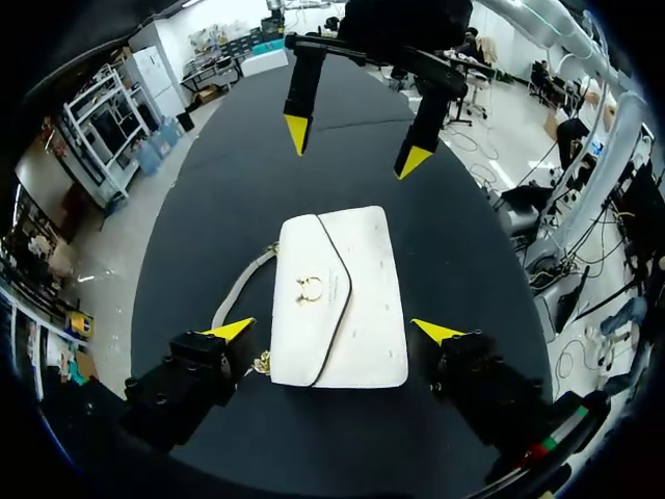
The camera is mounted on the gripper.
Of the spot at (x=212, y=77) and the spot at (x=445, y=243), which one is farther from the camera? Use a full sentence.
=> Between the spot at (x=445, y=243) and the spot at (x=212, y=77), the object deeper in the scene is the spot at (x=212, y=77).
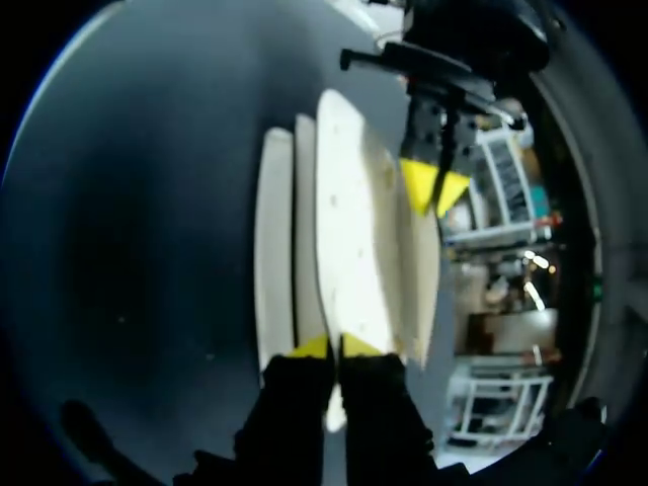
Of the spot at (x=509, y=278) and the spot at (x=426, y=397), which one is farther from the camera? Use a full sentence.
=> Between the spot at (x=426, y=397) and the spot at (x=509, y=278), the object deeper in the scene is the spot at (x=509, y=278).
